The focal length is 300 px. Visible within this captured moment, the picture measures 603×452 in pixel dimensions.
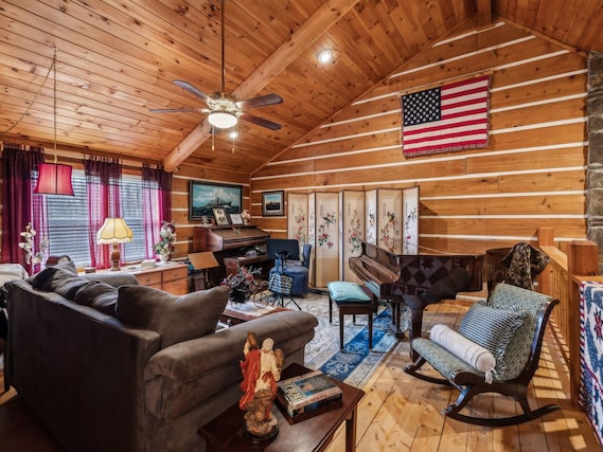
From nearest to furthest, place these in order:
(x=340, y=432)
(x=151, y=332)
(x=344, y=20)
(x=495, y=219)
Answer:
(x=151, y=332), (x=340, y=432), (x=344, y=20), (x=495, y=219)

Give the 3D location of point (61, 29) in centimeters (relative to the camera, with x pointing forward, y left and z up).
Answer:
(263, 219, 180)

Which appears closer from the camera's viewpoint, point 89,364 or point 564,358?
point 89,364

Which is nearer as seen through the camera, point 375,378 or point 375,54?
point 375,378

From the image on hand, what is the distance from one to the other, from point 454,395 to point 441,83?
4449 mm

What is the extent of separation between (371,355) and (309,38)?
3.66 m

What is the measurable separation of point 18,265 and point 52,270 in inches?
69.5

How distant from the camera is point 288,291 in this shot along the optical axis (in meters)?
4.64

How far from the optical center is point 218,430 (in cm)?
121

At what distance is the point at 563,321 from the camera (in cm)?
316

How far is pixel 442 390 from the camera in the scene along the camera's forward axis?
8.18 feet

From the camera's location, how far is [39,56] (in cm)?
276

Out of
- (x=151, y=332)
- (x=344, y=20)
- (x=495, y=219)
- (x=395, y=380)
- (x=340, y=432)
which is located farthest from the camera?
(x=495, y=219)

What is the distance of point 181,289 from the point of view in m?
4.74

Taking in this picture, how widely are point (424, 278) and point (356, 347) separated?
1.07 meters

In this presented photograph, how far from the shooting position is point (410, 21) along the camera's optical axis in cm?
430

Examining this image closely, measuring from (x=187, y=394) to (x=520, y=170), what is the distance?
16.2 feet

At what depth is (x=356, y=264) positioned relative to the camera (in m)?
3.80

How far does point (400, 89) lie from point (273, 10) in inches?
108

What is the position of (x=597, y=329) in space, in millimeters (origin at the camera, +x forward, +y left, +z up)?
(1841, -1731, -610)

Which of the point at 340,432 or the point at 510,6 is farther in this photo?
the point at 510,6

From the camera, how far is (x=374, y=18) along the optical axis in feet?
13.1

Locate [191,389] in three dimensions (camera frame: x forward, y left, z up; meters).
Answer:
(1.23, 0.46, -0.68)
